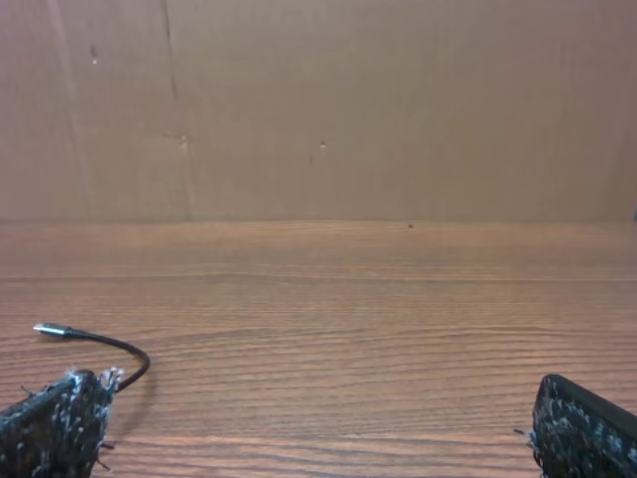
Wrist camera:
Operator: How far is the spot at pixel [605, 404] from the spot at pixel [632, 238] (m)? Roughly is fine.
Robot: Looks like 0.62 m.
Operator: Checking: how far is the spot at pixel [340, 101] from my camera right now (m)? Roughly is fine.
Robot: 0.57 m, roughly.
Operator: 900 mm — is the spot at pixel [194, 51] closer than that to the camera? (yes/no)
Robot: Yes
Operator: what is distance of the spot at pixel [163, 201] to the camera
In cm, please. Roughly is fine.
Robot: Somewhere near 63 cm.
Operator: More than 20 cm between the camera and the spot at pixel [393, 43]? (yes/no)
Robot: Yes
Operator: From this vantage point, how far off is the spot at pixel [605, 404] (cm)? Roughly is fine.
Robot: Roughly 8 cm.
